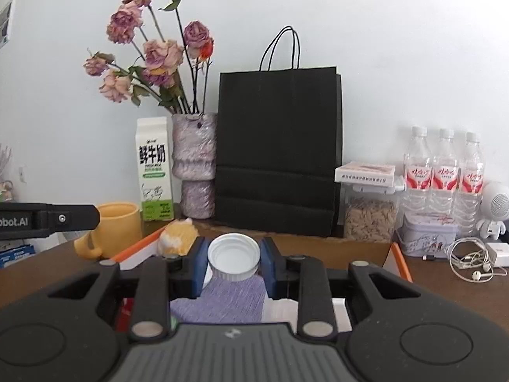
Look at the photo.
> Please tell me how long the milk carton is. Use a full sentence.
The true length of the milk carton, not its pixel size, is 9.3 inches.
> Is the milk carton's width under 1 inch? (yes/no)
No.
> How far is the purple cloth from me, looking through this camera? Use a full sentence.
Along the camera's viewing axis, the purple cloth is 11.9 inches out.
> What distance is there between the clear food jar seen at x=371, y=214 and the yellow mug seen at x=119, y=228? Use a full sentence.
From the clear food jar seen at x=371, y=214 to the yellow mug seen at x=119, y=228 it is 17.3 inches.
